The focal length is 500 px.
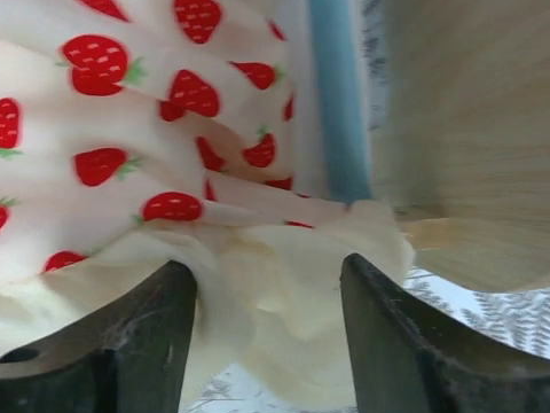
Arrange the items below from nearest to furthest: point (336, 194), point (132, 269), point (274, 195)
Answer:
1. point (132, 269)
2. point (274, 195)
3. point (336, 194)

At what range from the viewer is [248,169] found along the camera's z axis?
0.604 ft

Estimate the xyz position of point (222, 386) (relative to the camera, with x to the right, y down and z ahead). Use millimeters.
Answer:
(-35, 118, 326)

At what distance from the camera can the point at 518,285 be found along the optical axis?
15.5cm

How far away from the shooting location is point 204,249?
0.153m

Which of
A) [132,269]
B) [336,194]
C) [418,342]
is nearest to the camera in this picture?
[418,342]

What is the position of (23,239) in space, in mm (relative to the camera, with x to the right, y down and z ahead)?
(-78, 10, 152)

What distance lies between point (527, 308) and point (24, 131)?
0.323 m

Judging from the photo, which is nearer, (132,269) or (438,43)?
(132,269)

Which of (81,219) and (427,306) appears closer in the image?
(427,306)

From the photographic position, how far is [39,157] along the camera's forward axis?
15.2 cm

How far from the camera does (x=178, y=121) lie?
166 millimetres

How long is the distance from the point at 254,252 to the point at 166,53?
0.070m

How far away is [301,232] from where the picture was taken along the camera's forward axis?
0.164m

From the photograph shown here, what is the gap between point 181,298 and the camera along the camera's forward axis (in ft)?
0.420

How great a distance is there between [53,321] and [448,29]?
0.561 ft

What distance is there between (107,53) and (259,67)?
53 mm

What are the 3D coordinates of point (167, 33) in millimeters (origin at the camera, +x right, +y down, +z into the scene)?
(-35, -56, 159)

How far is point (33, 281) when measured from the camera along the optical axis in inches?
5.94

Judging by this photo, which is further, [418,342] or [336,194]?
[336,194]

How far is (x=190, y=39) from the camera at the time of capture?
0.163 m

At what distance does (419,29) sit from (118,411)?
198 millimetres

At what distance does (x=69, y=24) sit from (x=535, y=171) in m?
0.140
